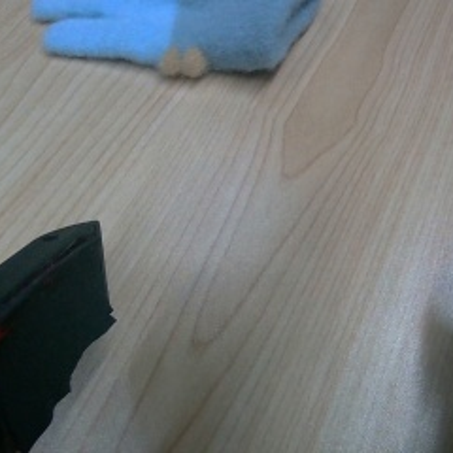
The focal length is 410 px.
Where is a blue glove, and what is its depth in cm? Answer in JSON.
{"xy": [174, 29], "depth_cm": 15.8}
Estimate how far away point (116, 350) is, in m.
0.106
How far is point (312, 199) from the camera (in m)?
0.127
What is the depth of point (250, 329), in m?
0.107
